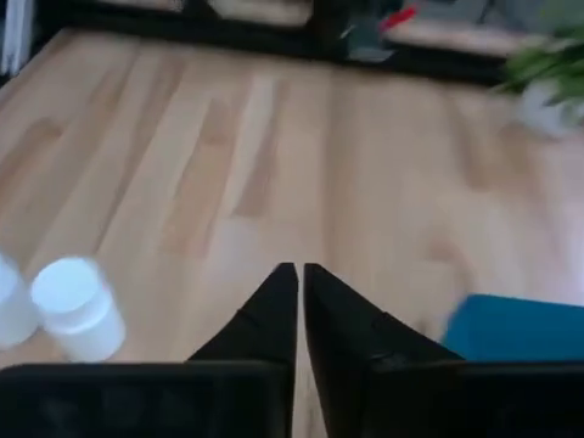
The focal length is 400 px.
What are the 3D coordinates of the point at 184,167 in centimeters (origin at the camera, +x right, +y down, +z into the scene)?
(-10.7, -5.1, 38.6)

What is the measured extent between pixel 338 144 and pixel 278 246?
15.8cm

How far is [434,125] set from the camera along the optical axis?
483 mm

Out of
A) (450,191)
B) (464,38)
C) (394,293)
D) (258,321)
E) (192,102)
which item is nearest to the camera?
(258,321)

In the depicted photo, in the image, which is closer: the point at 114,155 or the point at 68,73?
the point at 114,155

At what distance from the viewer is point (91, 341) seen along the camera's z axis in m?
0.234

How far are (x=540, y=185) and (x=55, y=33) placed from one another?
0.634 meters

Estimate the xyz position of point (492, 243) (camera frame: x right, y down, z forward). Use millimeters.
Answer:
(184, 23, 373)

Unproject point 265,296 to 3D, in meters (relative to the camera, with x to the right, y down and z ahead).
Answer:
(-0.006, 0.016, 0.083)

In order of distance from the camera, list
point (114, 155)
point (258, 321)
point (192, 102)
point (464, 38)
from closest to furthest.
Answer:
point (258, 321), point (114, 155), point (192, 102), point (464, 38)

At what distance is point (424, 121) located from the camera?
488mm

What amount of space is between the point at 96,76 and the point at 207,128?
0.550ft

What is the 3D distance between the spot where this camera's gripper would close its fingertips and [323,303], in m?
0.030

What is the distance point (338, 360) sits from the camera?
7.0 centimetres

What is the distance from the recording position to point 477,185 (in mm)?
424

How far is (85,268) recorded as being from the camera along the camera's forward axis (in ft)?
0.732

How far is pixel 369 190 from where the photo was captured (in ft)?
1.306

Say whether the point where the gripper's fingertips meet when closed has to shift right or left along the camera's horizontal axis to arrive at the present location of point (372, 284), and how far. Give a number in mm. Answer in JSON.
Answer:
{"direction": "right", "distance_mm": 61}

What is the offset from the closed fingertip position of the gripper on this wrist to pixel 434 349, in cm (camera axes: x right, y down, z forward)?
(1.8, 0.3, -4.7)

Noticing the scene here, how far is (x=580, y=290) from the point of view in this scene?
0.352 metres

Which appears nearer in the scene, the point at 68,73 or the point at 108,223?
the point at 108,223

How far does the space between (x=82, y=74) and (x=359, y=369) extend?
1.716ft

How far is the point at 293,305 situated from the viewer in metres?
0.081

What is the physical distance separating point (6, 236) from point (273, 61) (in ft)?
1.253

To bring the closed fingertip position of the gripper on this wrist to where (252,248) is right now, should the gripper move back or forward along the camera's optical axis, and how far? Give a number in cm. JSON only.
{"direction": "forward", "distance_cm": 22.5}

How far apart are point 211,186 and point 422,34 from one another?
42.8cm
